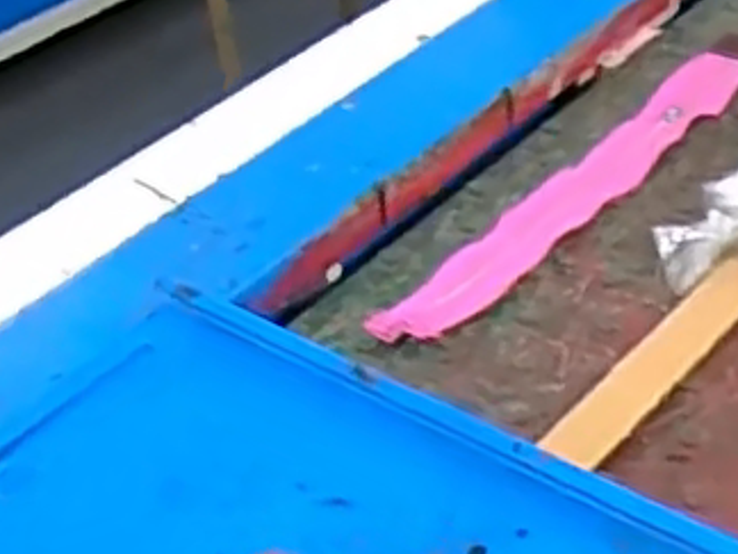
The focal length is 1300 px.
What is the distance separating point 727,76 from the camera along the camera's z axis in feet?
2.128

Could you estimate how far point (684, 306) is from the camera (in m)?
0.509

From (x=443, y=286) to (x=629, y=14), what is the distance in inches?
10.12

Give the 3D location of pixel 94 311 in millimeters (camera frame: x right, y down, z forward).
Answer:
(-107, 13, 516)

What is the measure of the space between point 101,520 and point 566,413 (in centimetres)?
16.6

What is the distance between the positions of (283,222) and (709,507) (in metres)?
0.227

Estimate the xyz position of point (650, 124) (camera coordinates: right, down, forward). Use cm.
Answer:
(13.7, -7.4, 62.5)

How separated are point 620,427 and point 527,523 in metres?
0.069

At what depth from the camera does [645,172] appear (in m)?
0.596

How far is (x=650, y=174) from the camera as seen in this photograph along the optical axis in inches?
23.39

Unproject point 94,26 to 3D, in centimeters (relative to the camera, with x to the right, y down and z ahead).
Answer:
(-57.9, -53.0, 277.0)

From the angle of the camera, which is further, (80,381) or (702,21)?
(702,21)

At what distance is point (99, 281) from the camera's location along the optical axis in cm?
53.6

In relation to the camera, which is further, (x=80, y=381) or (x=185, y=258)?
(x=185, y=258)

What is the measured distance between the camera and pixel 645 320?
515 mm

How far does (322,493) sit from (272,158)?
0.701 feet

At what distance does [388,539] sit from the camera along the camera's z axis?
0.414 metres

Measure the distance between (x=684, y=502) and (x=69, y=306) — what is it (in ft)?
0.819

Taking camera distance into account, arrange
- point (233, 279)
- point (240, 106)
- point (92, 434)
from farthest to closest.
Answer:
point (240, 106)
point (233, 279)
point (92, 434)

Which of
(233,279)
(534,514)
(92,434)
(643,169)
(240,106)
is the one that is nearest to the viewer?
(534,514)

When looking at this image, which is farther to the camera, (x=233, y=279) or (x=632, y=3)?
(x=632, y=3)

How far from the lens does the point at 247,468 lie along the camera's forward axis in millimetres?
444

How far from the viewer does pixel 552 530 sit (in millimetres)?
407
